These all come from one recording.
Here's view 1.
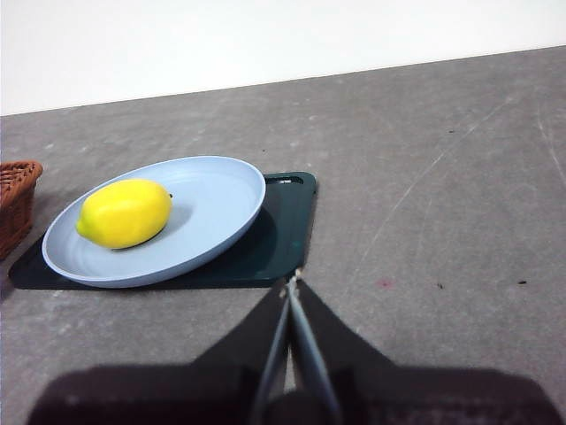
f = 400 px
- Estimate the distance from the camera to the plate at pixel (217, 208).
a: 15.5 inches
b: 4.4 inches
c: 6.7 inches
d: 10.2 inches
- a
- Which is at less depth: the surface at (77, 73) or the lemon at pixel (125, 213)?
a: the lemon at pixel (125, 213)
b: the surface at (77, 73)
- a
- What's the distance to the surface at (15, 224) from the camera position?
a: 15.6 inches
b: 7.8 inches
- a
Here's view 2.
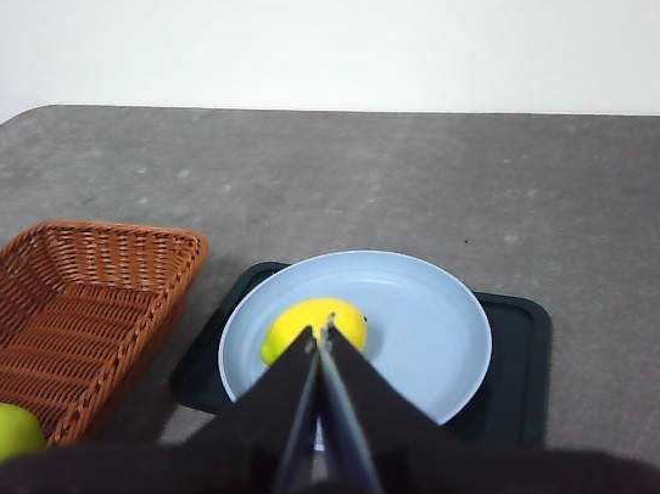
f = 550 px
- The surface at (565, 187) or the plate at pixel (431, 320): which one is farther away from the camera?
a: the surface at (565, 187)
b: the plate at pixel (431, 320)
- a
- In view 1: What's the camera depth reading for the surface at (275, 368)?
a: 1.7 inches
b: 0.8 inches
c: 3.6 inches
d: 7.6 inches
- c
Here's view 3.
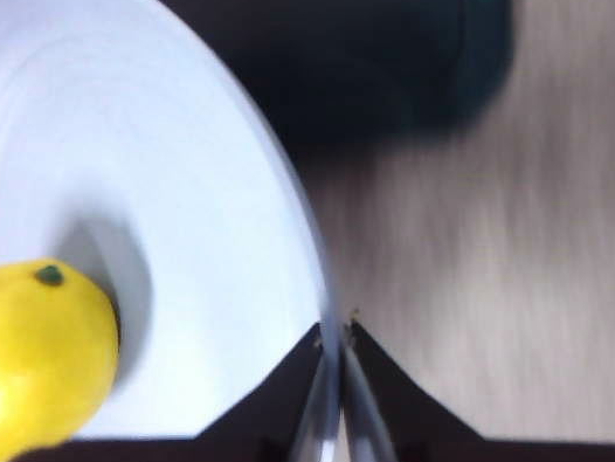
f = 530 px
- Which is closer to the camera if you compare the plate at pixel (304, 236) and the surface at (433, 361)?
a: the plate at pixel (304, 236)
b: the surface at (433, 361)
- a
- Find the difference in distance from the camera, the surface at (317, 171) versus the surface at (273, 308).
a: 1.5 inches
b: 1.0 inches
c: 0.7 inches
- a
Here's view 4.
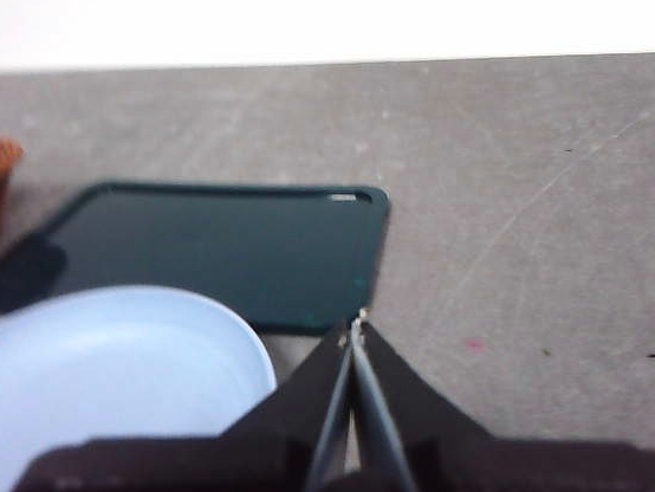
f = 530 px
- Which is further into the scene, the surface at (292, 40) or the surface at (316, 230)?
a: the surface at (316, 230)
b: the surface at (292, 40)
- b
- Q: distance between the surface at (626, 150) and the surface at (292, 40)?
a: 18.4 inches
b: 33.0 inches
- a
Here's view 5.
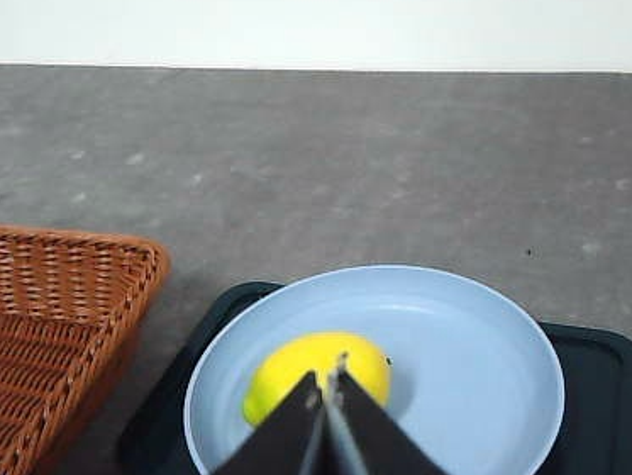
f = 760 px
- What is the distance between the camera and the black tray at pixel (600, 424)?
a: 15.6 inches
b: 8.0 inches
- a
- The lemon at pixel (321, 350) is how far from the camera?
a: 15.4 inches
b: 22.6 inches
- a
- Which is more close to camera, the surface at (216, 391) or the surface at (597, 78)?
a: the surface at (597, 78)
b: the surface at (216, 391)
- b
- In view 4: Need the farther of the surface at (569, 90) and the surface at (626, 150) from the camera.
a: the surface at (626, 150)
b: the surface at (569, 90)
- b
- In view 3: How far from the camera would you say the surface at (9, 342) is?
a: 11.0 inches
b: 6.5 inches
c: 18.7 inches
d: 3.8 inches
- b
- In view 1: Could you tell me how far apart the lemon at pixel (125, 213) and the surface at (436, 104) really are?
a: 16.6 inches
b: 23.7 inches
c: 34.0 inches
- a
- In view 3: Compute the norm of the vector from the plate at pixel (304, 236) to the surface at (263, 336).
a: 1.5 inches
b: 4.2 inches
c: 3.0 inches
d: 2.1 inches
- a
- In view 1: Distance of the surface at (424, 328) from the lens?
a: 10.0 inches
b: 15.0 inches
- a
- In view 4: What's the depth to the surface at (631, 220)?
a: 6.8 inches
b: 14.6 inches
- b
